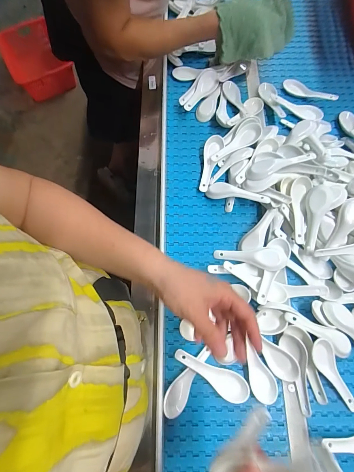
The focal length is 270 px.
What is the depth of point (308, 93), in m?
0.614
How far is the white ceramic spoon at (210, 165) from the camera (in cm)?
56.1
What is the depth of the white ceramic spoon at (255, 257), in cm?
48.6
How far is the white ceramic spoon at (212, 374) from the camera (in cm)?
42.8
